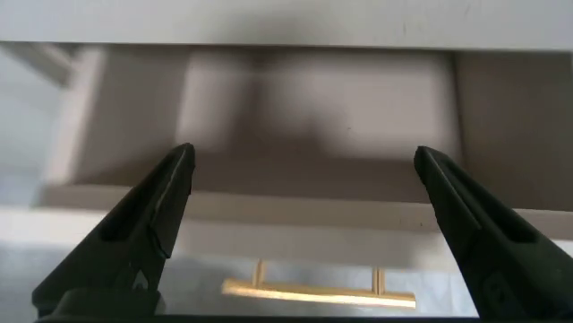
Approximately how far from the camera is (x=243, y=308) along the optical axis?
24.16 inches

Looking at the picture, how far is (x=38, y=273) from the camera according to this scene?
663mm

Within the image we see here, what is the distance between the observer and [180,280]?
0.634 m
